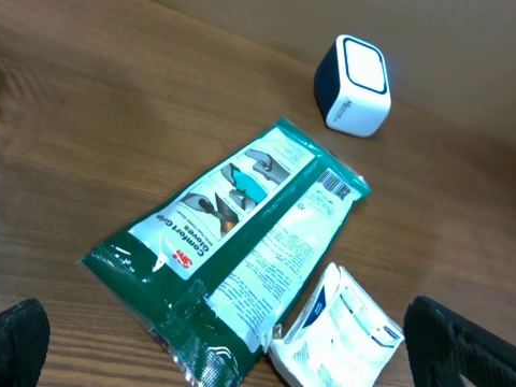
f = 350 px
[request] Approach-axis distance from fingertips to the packet at 208,263, please. Round it.
[reply] ~6 in
